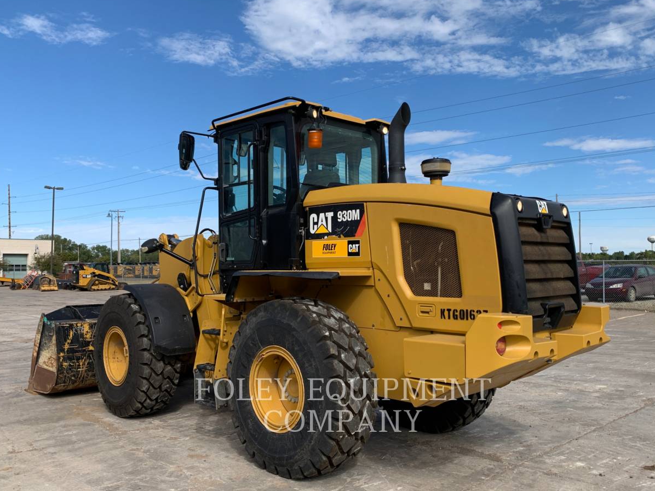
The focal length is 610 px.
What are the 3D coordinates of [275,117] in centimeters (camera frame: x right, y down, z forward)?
(-43, -107, 507)

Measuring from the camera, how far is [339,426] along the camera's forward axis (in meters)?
3.86

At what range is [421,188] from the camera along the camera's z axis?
13.8 feet

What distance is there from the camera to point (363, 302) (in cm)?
444

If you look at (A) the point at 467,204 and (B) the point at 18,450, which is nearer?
(A) the point at 467,204

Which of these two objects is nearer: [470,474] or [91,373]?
[470,474]

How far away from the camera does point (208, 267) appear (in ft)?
19.5

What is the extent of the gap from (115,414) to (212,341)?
137 centimetres

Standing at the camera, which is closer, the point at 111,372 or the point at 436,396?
the point at 436,396

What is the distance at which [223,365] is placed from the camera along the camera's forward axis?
203 inches

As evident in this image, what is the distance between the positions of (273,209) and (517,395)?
12.9 feet

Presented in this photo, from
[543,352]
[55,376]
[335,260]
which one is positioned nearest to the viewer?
[543,352]

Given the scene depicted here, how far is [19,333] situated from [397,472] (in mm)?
11832

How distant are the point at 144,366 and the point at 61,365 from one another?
169 cm

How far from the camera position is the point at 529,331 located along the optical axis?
3655 millimetres

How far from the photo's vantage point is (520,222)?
13.3 feet

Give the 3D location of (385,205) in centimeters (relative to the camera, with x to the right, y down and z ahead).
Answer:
(41, -28, 429)

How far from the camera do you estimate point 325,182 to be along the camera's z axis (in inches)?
200

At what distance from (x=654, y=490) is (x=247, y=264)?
3.47m

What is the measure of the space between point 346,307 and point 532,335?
55.7 inches

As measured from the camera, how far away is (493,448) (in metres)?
4.97

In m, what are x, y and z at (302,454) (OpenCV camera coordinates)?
(-0.17, 1.40, 4.04)

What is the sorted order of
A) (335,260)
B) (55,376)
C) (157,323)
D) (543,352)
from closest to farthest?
(543,352), (335,260), (157,323), (55,376)
